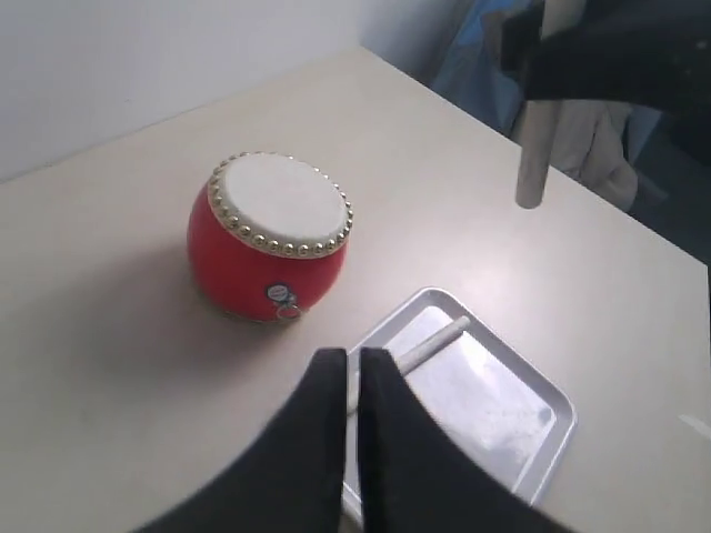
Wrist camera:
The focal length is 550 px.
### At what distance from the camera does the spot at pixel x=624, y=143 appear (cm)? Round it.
Roughly 209 cm from the viewpoint.

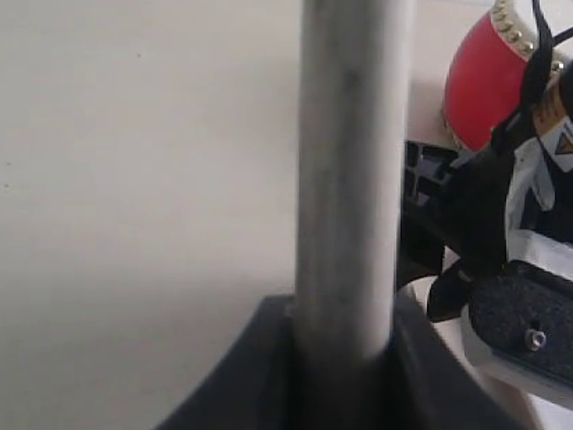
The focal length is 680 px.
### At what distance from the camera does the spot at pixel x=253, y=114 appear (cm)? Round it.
Roughly 48 cm from the viewpoint.

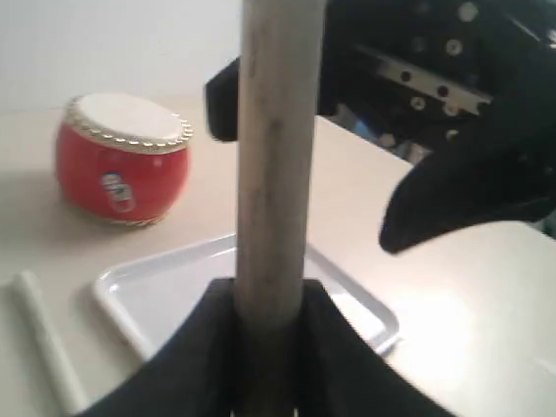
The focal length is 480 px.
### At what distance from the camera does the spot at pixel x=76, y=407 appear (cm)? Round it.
Roughly 33 cm from the viewpoint.

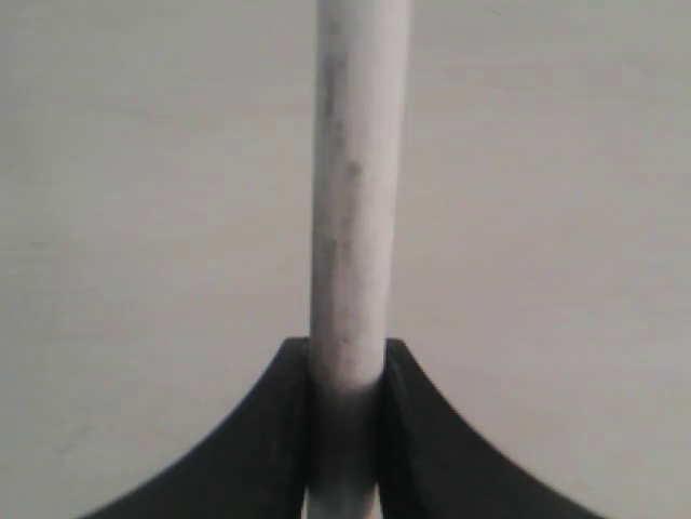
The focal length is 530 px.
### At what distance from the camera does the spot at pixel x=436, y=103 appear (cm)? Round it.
Roughly 23 cm from the viewpoint.

